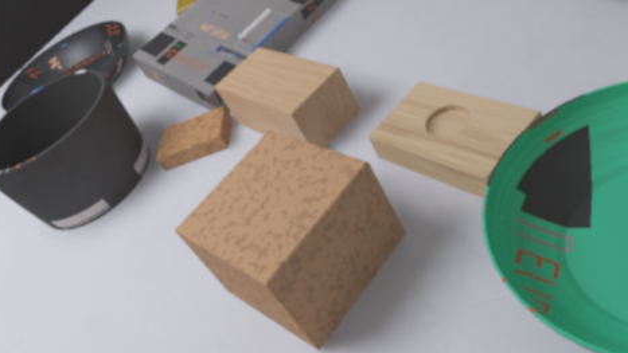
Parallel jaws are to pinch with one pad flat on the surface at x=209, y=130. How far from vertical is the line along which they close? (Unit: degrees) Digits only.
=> 1
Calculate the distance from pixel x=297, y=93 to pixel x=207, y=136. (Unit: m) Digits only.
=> 0.090
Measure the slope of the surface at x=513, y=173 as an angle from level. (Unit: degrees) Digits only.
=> 59
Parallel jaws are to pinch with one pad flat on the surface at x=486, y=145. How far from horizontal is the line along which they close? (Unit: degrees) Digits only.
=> 90
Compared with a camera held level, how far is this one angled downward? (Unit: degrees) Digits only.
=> 39
